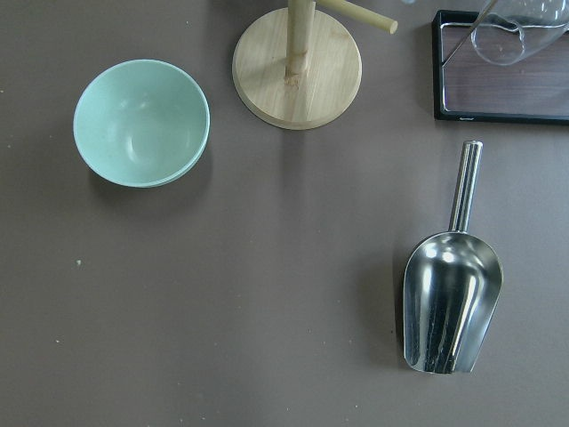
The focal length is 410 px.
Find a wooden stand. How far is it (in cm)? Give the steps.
Location: (297, 61)
Edges: (253, 24), (341, 112)
Size in the image = √((341 − 253)² + (112 − 24)²) = 124 px
Actual size ≈ 14.7 cm
Distance from the camera = focal length × actual size / size in the image = 410 × 14.7 / 124 = 48.6 cm
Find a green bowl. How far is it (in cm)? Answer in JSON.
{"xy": [140, 120], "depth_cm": 45.3}
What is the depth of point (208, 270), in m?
0.440
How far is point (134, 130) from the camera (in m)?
0.452
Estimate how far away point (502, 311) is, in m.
0.438
